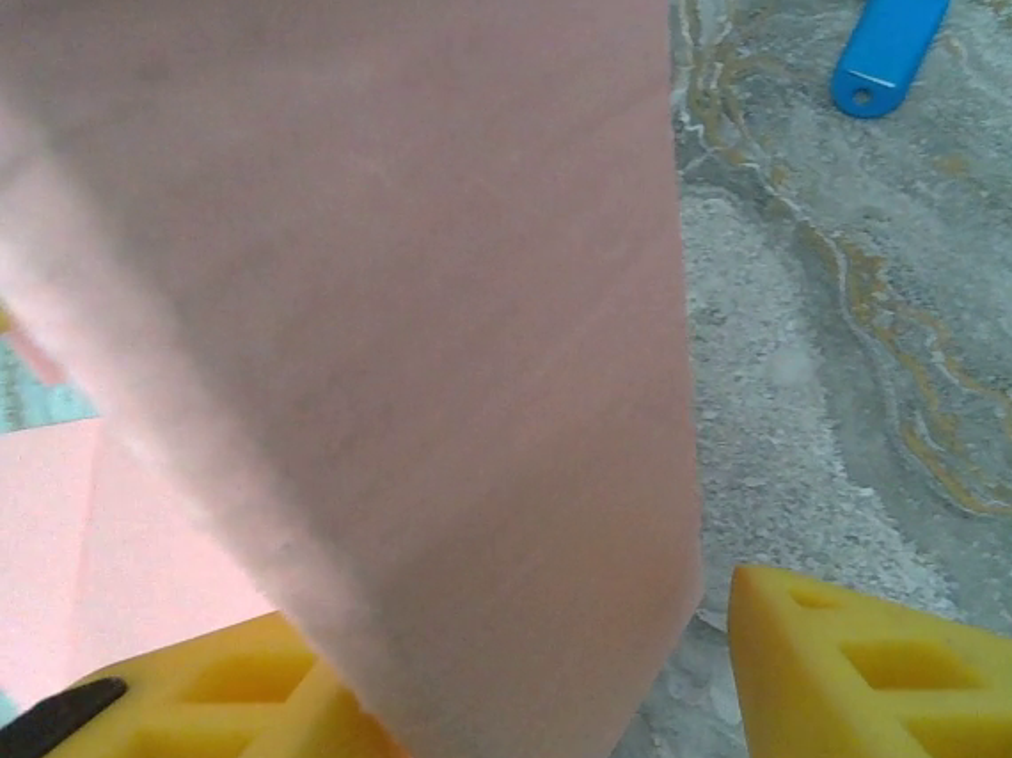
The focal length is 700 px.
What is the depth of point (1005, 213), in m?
0.191
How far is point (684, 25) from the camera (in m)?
0.240
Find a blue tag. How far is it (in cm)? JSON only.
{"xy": [890, 43], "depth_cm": 20.8}
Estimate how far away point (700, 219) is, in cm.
22.1
